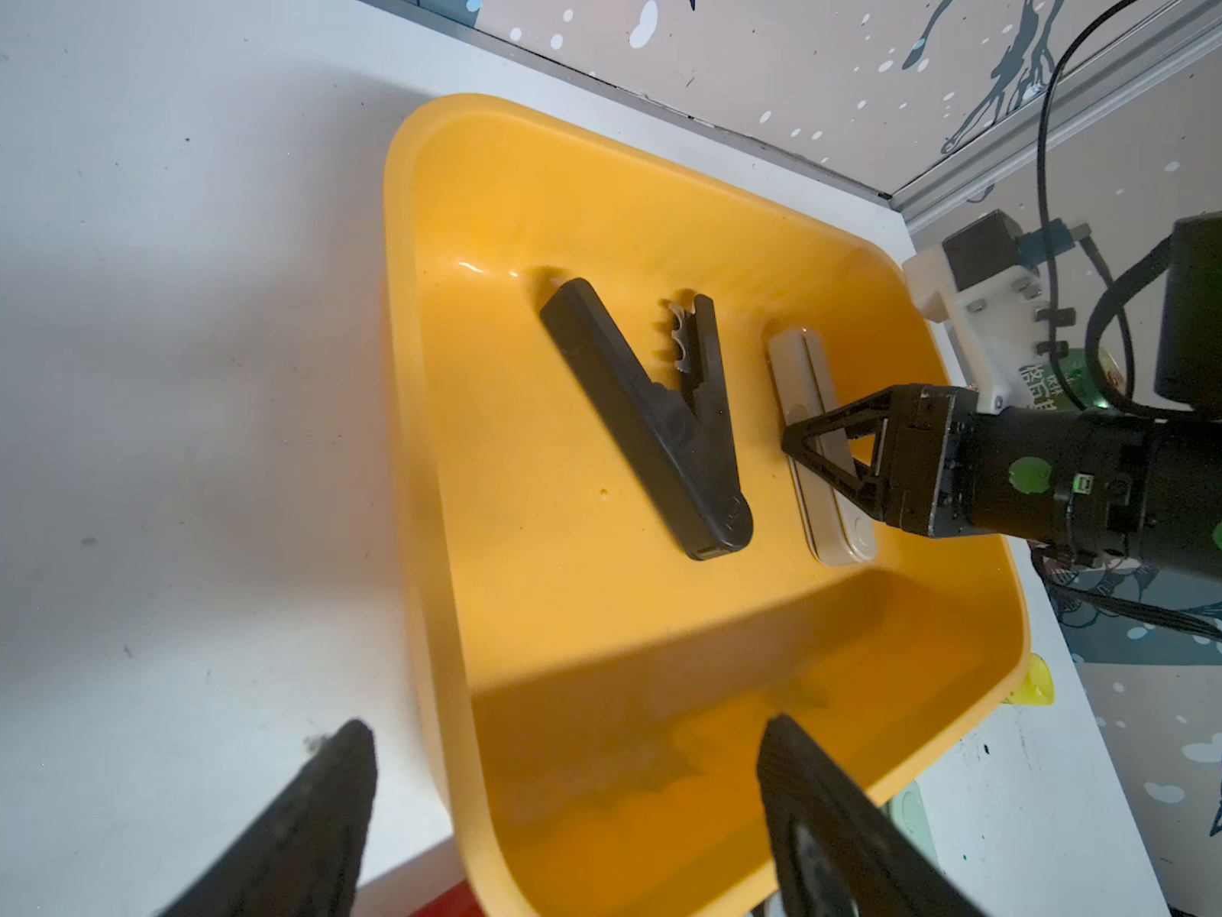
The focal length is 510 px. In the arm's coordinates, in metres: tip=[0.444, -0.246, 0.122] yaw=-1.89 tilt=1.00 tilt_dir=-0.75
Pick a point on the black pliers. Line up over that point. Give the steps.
Black pliers: at (647, 429)
Where the gripper would land: (401, 714)
Gap right in the image ≈ 0.089 m
Gap up in the image ≈ 0.109 m
Image right, in the arm's axes = (cos(yaw), sin(yaw)) = (cos(-1.89), sin(-1.89)) = (-0.314, -0.949)
Image up, in the arm's axes = (-sin(yaw), cos(yaw)) = (0.949, -0.314)
Move = gap right · image right + gap up · image up = 0.089 · (-0.314, -0.949) + 0.109 · (0.949, -0.314) = (0.075, -0.119) m
Goal = tip + move = (0.444, -0.246) + (0.075, -0.119) = (0.519, -0.365) m
Distance to move = √(0.075² + (-0.119)²) = 0.141 m
Lined up before the move (within 0.02 m)? 0.141 ≥ 0.02, so no
